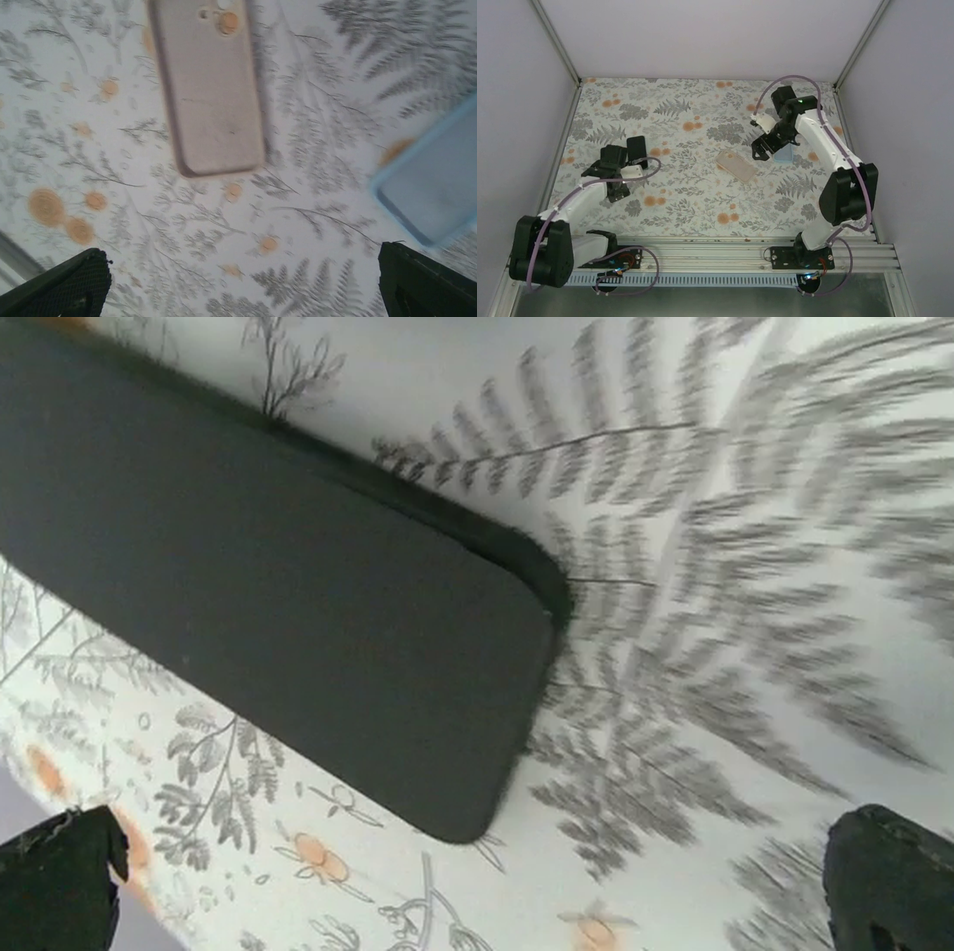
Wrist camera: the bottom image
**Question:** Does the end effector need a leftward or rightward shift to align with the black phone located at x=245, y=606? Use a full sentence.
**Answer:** The lateral correction needed for the black phone located at x=245, y=606 is to the left.

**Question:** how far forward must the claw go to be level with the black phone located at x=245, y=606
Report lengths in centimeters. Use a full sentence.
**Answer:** Along the gripper's pointing direction, the black phone located at x=245, y=606 lies ahead of the fingertips by 6.5 cm.

